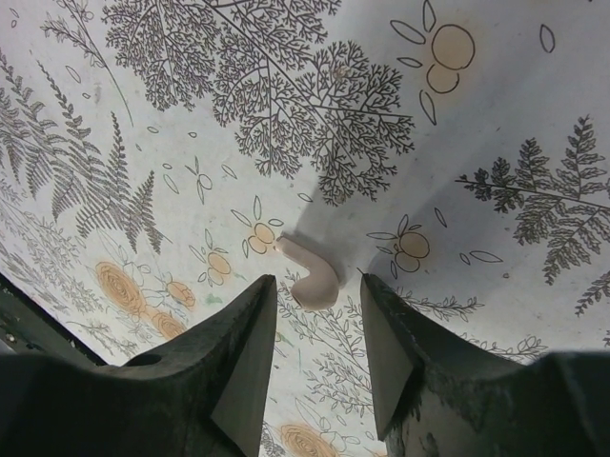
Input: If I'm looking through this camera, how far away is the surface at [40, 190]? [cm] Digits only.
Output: 24.0
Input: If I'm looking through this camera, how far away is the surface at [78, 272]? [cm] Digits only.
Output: 27.2
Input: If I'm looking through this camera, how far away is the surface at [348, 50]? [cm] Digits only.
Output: 11.2
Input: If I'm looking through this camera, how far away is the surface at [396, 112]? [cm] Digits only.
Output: 11.4
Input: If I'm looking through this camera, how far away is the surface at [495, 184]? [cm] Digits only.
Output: 11.0
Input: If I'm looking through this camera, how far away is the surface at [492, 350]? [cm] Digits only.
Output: 13.8
